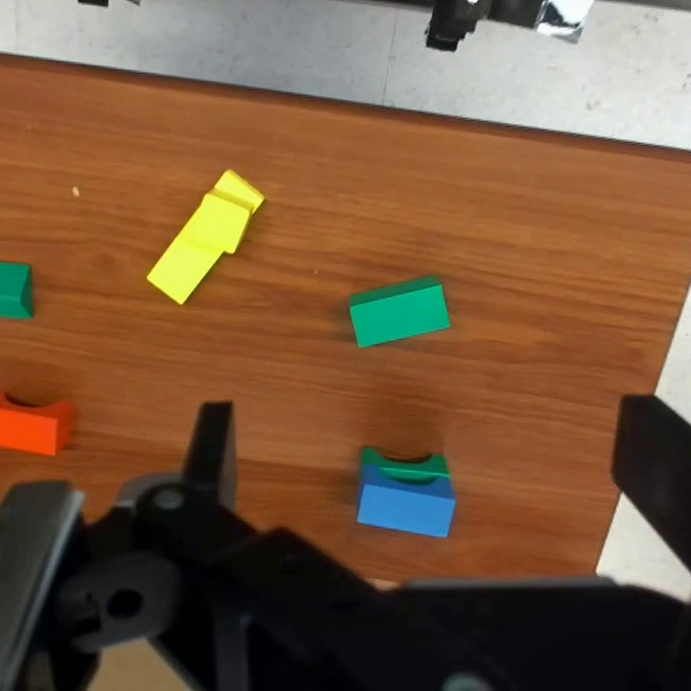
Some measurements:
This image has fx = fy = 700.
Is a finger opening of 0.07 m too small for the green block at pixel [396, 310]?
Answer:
no
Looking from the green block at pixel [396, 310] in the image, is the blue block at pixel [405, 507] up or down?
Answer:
down
